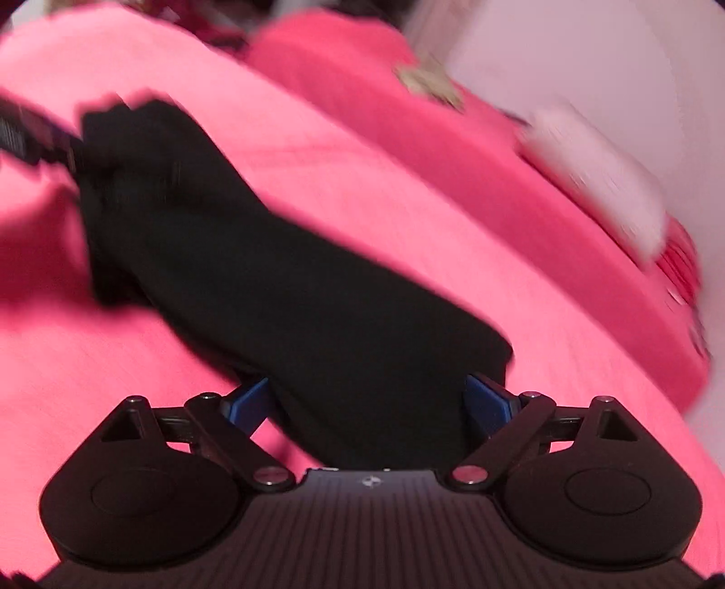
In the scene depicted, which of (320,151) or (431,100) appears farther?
(431,100)

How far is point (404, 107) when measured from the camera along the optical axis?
29.94 inches

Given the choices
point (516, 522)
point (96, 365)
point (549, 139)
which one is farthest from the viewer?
point (549, 139)

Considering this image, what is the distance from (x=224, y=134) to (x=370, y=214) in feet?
0.617

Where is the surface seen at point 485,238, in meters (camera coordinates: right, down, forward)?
(0.133, -0.064, 0.369)

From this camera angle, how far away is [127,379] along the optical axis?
0.140 metres

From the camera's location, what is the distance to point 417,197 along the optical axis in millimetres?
368

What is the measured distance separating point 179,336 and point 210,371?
0.081 feet

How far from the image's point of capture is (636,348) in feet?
2.195

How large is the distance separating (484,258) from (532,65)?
1.263 meters

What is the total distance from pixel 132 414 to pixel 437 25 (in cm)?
170.5

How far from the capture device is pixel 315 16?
34.38 inches

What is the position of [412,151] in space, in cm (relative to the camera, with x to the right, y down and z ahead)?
(10.8, -35.4, 78.9)

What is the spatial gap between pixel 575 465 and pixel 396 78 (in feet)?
3.438

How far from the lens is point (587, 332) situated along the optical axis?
327mm

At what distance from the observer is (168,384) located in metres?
0.143

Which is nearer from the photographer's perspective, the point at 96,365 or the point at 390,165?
the point at 96,365

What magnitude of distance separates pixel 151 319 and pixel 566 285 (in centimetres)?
82.4

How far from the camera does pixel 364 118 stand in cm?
81.3

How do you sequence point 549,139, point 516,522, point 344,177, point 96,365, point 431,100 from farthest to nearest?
point 431,100, point 549,139, point 344,177, point 96,365, point 516,522

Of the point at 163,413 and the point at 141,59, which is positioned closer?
the point at 163,413

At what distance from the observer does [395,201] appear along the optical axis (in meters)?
0.347

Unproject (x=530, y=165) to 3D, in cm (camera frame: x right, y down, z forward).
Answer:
(43.0, -34.2, 78.6)
